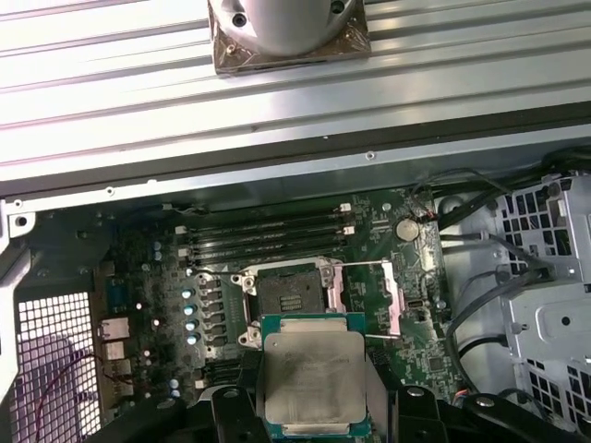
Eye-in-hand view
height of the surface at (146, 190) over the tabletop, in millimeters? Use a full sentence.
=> The surface at (146, 190) is 166 mm above the tabletop.
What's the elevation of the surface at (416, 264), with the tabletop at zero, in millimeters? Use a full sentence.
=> Relative to the tabletop, the height of the surface at (416, 264) is 16 mm.
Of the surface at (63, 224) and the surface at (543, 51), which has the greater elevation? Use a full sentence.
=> Of the surface at (63, 224) and the surface at (543, 51), the surface at (63, 224) is higher.
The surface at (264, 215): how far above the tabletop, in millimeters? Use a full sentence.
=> Measured up from the tabletop, the surface at (264, 215) is at 19 mm.
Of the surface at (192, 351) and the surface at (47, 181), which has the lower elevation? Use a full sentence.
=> The one that's lower is the surface at (192, 351).
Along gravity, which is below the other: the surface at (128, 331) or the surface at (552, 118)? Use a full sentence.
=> Of the surface at (128, 331) and the surface at (552, 118), the surface at (128, 331) is lower.
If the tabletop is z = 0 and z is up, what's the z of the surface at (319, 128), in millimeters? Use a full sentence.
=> The surface at (319, 128) is 0 mm above the tabletop.
